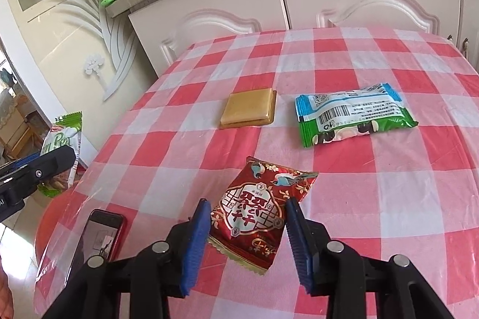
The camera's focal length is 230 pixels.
compared to the phone, the blue-green wrapper is more to the right in this shot.
toward the red snack packet, the camera-relative depth direction for the tan square biscuit: closer
Compared with the phone, the red snack packet sits to the right in the photo.
For the phone to get to the tan square biscuit, it must be dragged across the image to the right.
